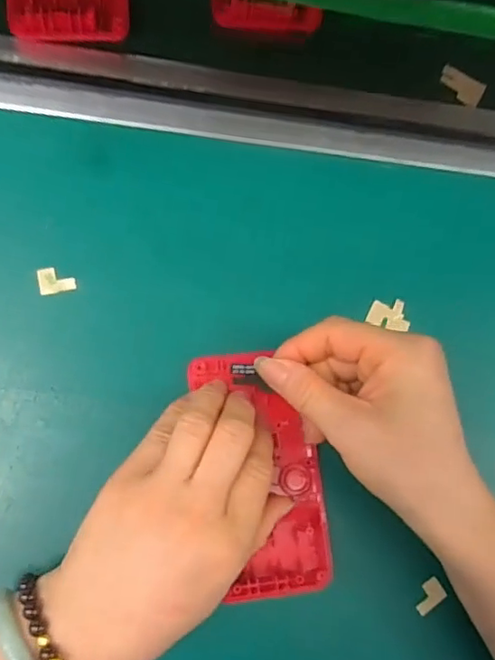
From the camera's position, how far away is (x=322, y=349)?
263mm

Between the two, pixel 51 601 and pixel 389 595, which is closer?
pixel 51 601

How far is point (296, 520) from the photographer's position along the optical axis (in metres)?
0.282

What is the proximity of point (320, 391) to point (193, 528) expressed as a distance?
0.274 ft

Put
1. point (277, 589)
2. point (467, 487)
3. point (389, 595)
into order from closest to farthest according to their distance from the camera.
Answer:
point (467, 487), point (277, 589), point (389, 595)

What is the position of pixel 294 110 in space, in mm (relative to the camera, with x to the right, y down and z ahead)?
(26, -126, 337)

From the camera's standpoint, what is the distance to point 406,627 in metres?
0.289

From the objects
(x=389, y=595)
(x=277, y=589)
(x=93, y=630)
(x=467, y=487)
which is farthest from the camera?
(x=389, y=595)

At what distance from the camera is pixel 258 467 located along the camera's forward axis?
246 mm

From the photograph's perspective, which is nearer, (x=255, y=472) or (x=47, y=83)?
(x=255, y=472)

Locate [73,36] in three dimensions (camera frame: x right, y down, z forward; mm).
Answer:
(-92, -154, 306)

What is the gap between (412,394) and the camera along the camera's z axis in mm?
238

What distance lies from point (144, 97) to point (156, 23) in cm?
3.7

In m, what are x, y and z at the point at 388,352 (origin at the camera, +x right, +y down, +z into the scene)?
(0.061, 0.010, 0.244)

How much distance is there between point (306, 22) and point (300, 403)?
22.0cm

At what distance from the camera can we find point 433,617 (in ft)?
0.940

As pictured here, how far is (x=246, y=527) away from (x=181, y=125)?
224 millimetres

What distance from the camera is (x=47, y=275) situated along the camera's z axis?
286mm

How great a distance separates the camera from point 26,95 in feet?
0.999

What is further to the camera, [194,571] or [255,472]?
[255,472]

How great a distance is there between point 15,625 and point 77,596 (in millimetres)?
25

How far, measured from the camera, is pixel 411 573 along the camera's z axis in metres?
0.293

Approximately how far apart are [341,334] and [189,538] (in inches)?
4.41
